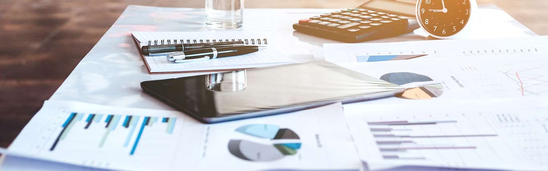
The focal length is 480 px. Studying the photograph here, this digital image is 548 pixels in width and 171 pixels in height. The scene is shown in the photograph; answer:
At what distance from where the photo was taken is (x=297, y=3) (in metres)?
3.09

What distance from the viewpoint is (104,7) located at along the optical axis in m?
3.00

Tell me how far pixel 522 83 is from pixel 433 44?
7.9 inches

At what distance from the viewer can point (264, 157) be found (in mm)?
405

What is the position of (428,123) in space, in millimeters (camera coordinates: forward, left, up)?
(480, -154, -38)

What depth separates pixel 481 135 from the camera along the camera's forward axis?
455 mm

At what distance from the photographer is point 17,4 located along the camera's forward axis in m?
3.19

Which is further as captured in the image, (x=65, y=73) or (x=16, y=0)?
(x=16, y=0)

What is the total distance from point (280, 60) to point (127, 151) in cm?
34

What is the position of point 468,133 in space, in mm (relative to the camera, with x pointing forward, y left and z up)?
(458, -184, -46)

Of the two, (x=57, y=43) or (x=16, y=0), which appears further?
(x=16, y=0)

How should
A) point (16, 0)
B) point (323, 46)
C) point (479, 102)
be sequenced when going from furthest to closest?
point (16, 0), point (323, 46), point (479, 102)

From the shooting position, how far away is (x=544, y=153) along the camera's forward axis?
0.43 meters

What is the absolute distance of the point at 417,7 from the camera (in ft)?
2.90

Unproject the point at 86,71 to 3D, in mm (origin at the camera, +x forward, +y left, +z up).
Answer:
(667, 259, 20)

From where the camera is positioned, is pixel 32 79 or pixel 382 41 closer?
pixel 382 41

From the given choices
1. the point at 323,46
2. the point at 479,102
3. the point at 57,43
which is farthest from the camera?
the point at 57,43

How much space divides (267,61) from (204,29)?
0.97 feet

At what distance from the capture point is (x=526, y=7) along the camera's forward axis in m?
2.98

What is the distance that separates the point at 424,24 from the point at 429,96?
355 mm

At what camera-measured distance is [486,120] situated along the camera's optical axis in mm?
489

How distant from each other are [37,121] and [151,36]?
0.39m

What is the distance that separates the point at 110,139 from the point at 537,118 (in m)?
0.42
